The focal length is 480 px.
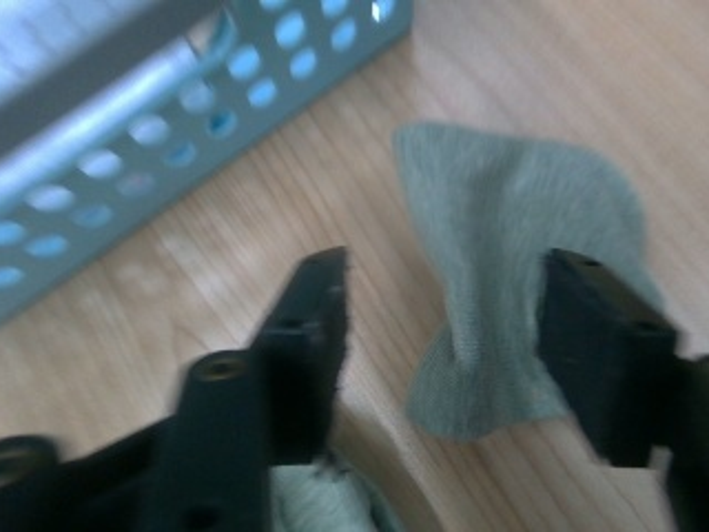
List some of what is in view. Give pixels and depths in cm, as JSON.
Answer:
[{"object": "grey-green sock", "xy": [506, 256], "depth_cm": 13.5}]

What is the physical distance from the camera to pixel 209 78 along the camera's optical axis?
0.125 meters

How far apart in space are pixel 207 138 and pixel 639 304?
12.2 centimetres

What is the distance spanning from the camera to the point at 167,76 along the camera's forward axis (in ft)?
0.383

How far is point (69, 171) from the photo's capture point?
124 millimetres

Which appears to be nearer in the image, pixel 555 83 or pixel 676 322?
pixel 676 322

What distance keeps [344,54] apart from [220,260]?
76 mm

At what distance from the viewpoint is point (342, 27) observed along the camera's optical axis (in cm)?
14.1

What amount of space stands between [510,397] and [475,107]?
9.4 centimetres

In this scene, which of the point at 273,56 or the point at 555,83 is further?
the point at 555,83

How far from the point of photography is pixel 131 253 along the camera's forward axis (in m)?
0.163

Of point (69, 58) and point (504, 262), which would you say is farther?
point (504, 262)

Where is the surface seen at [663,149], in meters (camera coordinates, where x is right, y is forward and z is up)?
(0.100, 0.146, 0.038)

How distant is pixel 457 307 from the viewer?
12.6cm

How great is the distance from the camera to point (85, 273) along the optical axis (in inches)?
6.45

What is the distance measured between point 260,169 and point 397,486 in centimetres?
10.8

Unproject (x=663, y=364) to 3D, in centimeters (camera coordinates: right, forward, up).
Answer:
(4.6, 6.8, -1.5)

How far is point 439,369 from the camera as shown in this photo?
139 mm
